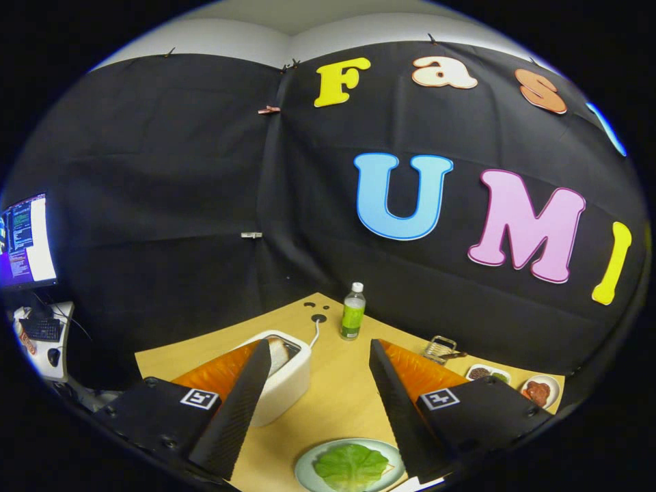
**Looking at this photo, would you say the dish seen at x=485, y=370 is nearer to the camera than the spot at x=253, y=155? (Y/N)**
Y

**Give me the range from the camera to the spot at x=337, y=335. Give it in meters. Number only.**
0.63

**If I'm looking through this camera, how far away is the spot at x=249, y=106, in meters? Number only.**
0.84

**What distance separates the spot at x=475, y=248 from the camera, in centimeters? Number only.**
53

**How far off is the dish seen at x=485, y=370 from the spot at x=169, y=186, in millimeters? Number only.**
1265

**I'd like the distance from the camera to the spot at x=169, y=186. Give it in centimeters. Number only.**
68

